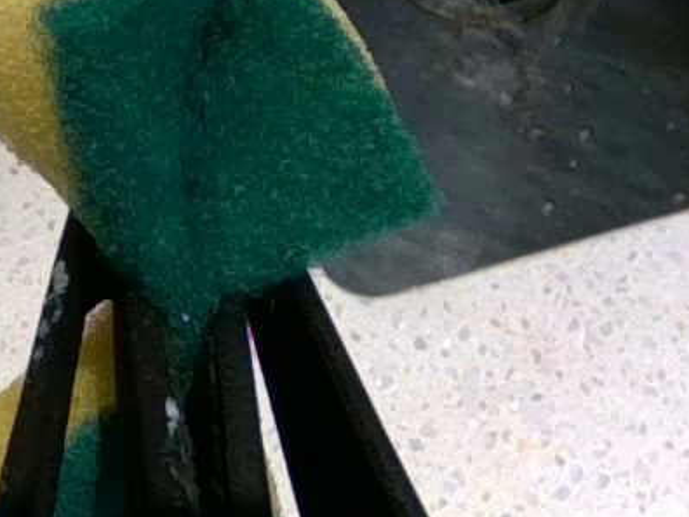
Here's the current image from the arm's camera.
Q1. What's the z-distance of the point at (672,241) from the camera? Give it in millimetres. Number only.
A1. 383

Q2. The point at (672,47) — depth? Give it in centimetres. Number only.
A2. 71.5

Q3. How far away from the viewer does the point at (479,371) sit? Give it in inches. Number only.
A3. 13.8

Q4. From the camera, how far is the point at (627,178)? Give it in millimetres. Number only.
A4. 663

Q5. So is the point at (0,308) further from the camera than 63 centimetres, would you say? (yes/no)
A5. no

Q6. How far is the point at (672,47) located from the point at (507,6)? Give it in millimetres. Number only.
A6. 96

